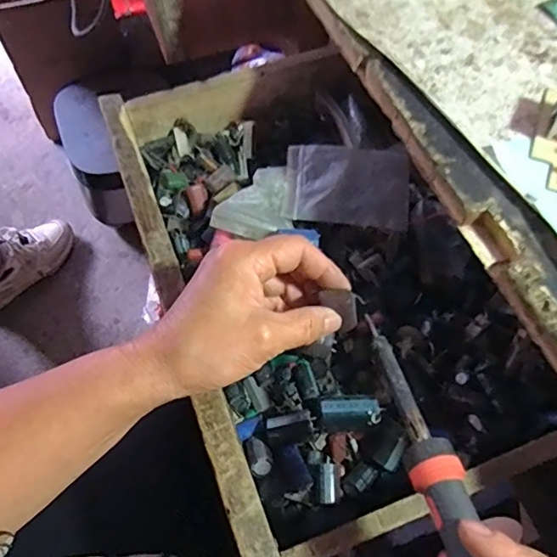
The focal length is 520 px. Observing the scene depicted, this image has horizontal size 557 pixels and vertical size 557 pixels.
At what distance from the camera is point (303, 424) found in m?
0.361

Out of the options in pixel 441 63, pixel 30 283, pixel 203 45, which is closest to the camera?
pixel 441 63

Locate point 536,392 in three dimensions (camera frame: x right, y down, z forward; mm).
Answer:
(198, 88, 397)

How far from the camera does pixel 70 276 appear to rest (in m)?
1.225

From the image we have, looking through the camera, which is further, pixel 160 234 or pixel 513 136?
pixel 160 234

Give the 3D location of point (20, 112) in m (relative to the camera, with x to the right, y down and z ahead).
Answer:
(-0.703, -0.453, 1.410)

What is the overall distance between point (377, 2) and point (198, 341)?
11.36 inches

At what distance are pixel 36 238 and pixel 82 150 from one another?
21.9 cm

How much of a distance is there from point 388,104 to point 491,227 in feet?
0.363

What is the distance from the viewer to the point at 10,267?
3.539 feet

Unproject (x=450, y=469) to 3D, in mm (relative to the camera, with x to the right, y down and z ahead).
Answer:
(83, 91, 248)

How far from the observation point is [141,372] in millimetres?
280

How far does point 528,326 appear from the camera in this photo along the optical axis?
0.909 ft

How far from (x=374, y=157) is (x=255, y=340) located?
21.9 cm

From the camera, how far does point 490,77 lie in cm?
34.8

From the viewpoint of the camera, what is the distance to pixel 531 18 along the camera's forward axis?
1.257 ft

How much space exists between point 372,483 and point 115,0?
133.1 centimetres

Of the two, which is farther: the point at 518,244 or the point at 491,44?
the point at 491,44

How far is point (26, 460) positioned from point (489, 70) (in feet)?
1.221

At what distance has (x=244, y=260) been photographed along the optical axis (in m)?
0.295

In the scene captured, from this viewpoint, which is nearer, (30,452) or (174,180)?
(30,452)

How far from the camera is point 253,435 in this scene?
370 millimetres

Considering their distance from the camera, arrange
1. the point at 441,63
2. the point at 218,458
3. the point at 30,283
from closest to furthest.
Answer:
the point at 218,458
the point at 441,63
the point at 30,283
